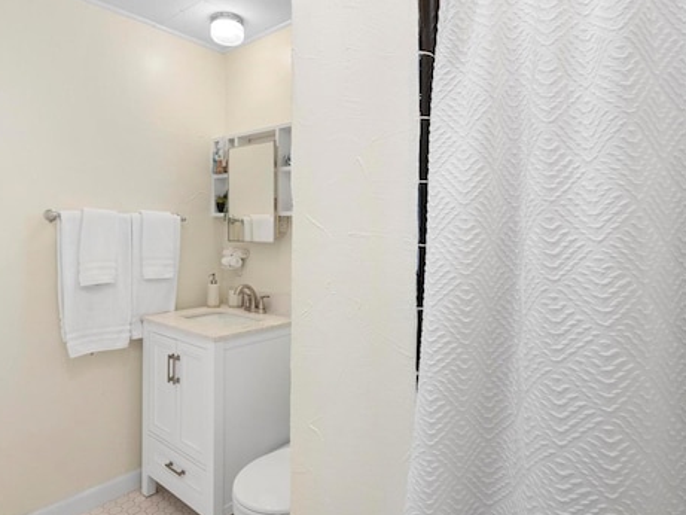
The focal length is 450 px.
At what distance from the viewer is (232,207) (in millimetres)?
2404

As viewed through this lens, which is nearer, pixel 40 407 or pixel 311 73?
pixel 311 73

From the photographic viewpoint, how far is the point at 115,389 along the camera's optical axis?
214 centimetres

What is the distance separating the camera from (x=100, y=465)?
2.08 metres

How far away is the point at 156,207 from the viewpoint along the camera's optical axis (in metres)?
2.27

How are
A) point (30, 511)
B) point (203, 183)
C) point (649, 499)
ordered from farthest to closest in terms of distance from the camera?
point (203, 183) → point (30, 511) → point (649, 499)

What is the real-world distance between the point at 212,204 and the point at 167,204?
290 millimetres

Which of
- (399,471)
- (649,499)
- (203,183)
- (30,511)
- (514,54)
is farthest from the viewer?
(203,183)

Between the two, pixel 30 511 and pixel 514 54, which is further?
pixel 30 511

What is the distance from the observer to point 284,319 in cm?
221

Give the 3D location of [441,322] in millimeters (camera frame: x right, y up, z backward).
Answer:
(120, -79, -565)

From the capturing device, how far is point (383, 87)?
0.71m

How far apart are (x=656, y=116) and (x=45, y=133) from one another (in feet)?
7.14

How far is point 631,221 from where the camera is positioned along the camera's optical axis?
47 cm

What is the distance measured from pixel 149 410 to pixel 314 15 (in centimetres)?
198

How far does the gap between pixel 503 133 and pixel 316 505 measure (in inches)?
27.2

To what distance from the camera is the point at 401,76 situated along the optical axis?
2.27 ft

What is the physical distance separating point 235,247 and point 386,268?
196 centimetres

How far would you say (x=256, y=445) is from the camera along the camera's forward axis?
1.95 metres

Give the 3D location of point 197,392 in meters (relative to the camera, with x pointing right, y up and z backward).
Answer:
(-0.61, -0.56, -1.86)

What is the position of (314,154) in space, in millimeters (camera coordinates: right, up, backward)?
(-52, 186, -799)

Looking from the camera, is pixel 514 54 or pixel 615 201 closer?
pixel 615 201

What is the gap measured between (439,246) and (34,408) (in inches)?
80.8
